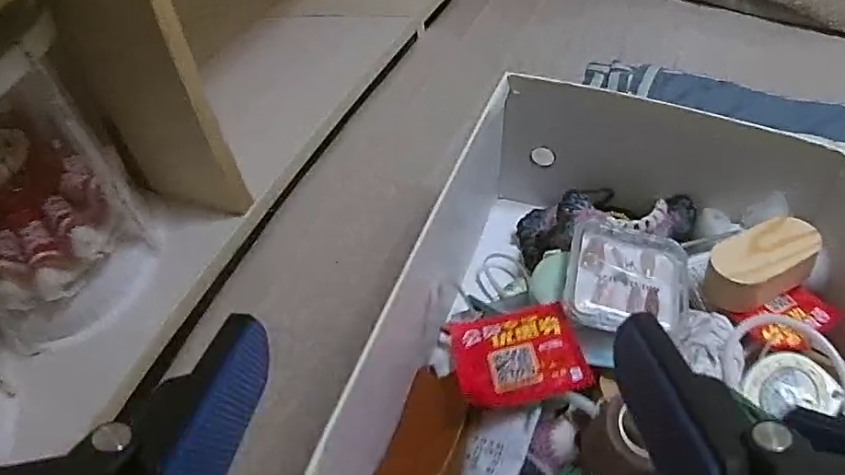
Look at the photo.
- Please compute the straight-line distance between the box at 541,137 and the red packet at 521,357.
1) 18.5 centimeters
2) 9.0 centimeters
3) 4.4 centimeters
- 1)
- For my lab report, what is the width of the red packet at 521,357?
1) 4.4 centimeters
2) 6.3 centimeters
- 2)
- Do you think the red packet at 521,357 or the box at 541,137 is closer to the camera?
1) the red packet
2) the box
- 1)
